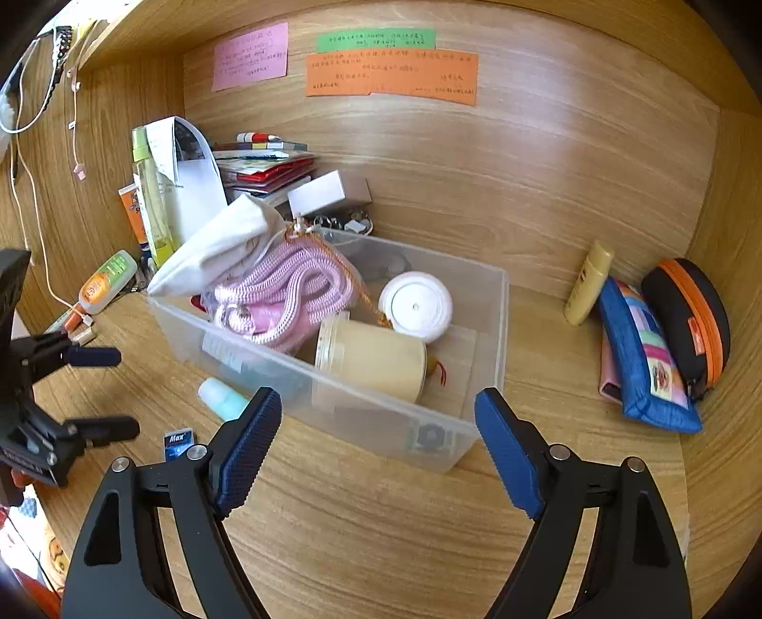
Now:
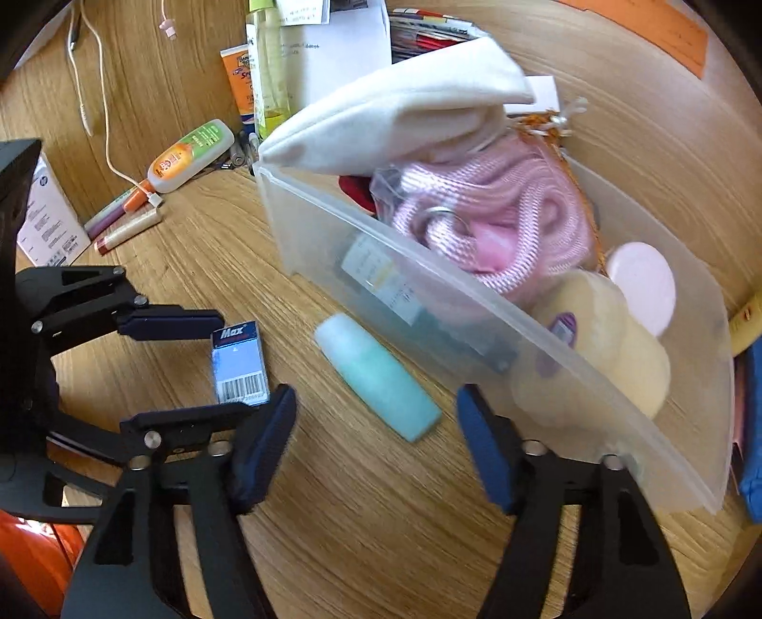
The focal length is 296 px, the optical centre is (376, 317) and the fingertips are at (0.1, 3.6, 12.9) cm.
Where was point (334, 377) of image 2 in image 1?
[212, 415]
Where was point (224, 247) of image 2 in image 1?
[142, 352]
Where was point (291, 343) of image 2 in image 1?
[188, 402]
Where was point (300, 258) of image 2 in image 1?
[185, 351]
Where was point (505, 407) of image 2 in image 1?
[308, 409]
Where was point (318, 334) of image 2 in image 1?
[199, 392]
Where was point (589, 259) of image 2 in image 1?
[352, 301]
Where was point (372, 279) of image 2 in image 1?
[217, 353]
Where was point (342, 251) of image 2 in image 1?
[201, 341]
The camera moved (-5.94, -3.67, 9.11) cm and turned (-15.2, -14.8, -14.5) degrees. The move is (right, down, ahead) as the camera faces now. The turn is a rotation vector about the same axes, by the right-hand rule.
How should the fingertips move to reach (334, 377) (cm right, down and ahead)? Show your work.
In image 1: (212, 415)
Lens distortion: too large to triangulate
Depth ≈ 14.3 cm
Right of the camera = (x − centre x) × depth / focal length = (334 − 376) × 14.3 / 296 = -2.0 cm
Down from the camera = (y − centre y) × depth / focal length = (377 − 317) × 14.3 / 296 = 2.9 cm
From the fingertips = (right, down, depth) − fingertips = (-2.0, 2.9, 14.3) − (0.1, 3.6, 12.9) = (-2.1, -0.7, 1.4) cm
Between the fingers? no
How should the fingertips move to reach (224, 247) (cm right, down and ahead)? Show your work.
In image 1: (142, 352)
Lens distortion: too large to triangulate
Depth ≈ 19.5 cm
Right of the camera ≈ -11.4 cm
Down from the camera ≈ -5.2 cm
From the fingertips = (right, down, depth) − fingertips = (-11.4, -5.2, 19.5) − (0.1, 3.6, 12.9) = (-11.5, -8.8, 6.6) cm
Between the fingers? no
